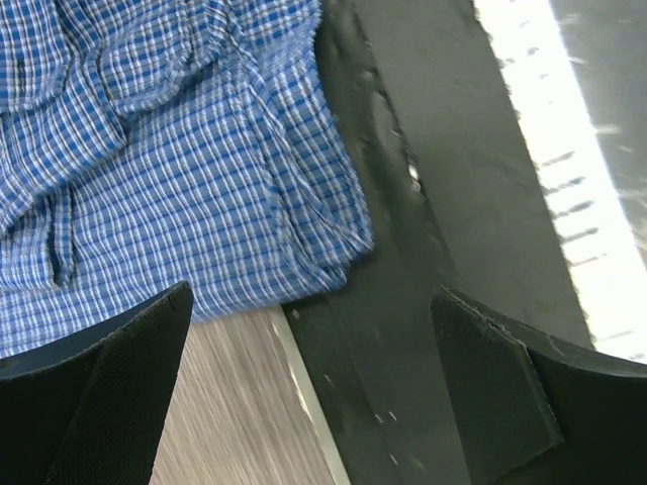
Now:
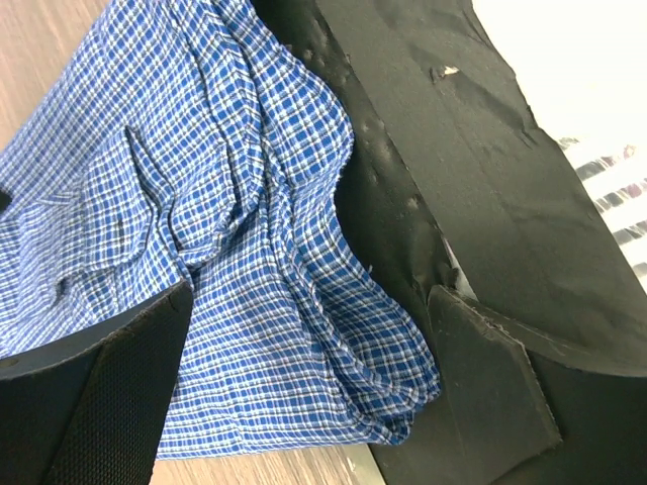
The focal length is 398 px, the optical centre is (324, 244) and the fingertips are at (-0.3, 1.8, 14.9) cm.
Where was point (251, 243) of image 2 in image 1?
[209, 91]
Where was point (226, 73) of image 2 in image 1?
out of view
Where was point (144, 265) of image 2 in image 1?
[58, 110]
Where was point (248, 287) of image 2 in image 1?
[199, 135]
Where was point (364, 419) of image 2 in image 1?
[309, 263]
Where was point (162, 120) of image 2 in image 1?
out of view
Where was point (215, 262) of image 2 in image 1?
[156, 114]
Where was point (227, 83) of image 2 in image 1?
out of view
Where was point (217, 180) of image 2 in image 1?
[169, 26]
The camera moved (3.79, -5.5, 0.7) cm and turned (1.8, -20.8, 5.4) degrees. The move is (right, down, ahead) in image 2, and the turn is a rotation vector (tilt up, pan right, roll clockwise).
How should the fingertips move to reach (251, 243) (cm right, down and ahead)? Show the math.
Match in image 1: (209, 91)
Lens distortion: small
Without the rotation = (209, 91) rotated by (-1.8, 20.8, -5.4) degrees = (344, 115)
Shift in y = 115 − 243 = -128 px
Pixels from centre = 115 − 244 = -129 px
Depth = (focal length × move down − pixels from centre × move ahead) / shift = (398 × (-5.5) − (-129) × 0.7) / (-128) = (-2189 − (-90.3)) / (-128) = -2098.7 / (-128) = 16.4 cm
Right of the camera = (x − centre x) × depth / focal length = (251 − 324) × 16.4 / 398 = -3.0 cm
Down from the camera = (y − centre y) × depth / focal length = (243 − 244) × 16.4 / 398 = 0.0 cm
From the fingertips = (right, down, depth) − fingertips = (-3.0, 0.0, 16.4) − (-0.3, 1.8, 14.9) = (-2.7, -1.8, 1.5) cm
Between the fingers? no
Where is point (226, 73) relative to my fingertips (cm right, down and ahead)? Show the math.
Match in image 1: out of view, so can't triangulate
Depth by eye ≈ 16.5 cm
Right of the camera = (x − centre x) × depth / focal length = (226 − 324) × 16.5 / 398 = -4.1 cm
Down from the camera = (y − centre y) × depth / focal length = (73 − 244) × 16.5 / 398 = -7.1 cm
From the fingertips = (right, down, depth) − fingertips = (-4.1, -7.1, 16.5) − (-0.3, 1.8, 14.9) = (-3.8, -8.9, 1.6) cm
Between the fingers? no
